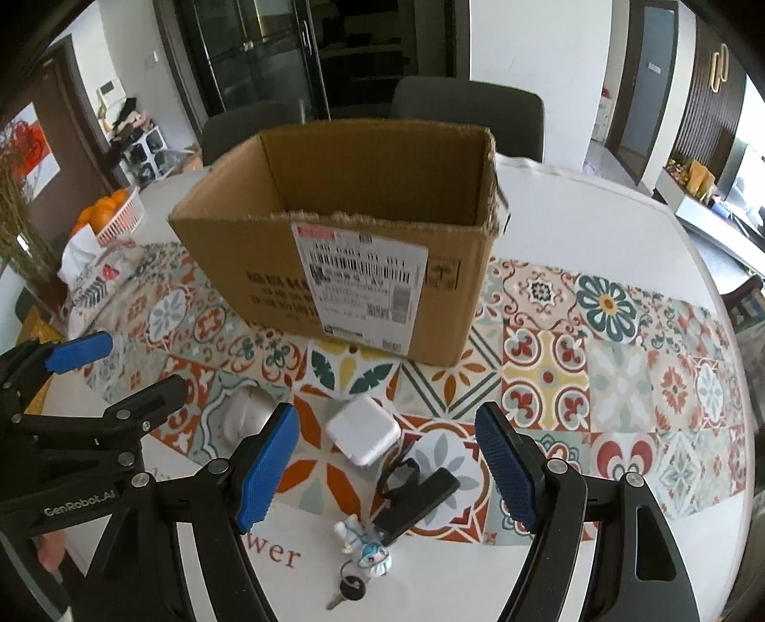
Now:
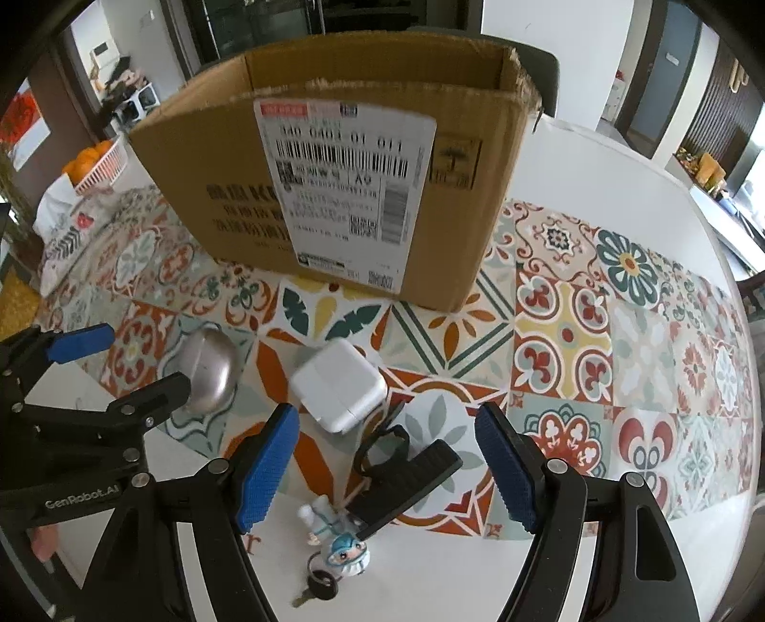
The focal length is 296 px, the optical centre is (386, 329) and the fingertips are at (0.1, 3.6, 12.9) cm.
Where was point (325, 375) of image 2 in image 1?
[351, 422]
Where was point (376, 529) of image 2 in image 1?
[396, 537]
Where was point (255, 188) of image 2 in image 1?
[291, 280]
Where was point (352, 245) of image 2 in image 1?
[368, 322]
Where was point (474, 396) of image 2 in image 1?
[469, 433]
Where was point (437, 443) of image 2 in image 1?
[441, 470]
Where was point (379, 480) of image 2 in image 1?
[397, 500]
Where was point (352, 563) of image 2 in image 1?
[378, 565]
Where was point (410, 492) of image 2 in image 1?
[421, 507]
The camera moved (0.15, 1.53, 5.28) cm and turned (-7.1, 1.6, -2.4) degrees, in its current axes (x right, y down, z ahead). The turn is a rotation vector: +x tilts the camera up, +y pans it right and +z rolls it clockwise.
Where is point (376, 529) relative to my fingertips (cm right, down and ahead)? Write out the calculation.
Same point in image 1: (396, 537)
Lens distortion: too large to triangulate
Depth ≈ 13.0 cm
Right of the camera ≈ -0.5 cm
Down from the camera ≈ 10.5 cm
From the fingertips = (right, down, depth) − fingertips = (-0.5, 10.5, 13.0) − (0.1, 3.6, 12.9) = (-0.6, 6.9, 0.1) cm
Between the fingers? no
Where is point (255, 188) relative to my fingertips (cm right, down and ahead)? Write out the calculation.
Same point in image 1: (291, 280)
Lens distortion: too large to triangulate
Depth ≈ 13.6 cm
Right of the camera ≈ -7.2 cm
Down from the camera ≈ -7.7 cm
From the fingertips = (right, down, depth) − fingertips = (-7.2, -7.7, 13.6) − (0.1, 3.6, 12.9) = (-7.3, -11.3, 0.7) cm
Between the fingers? no
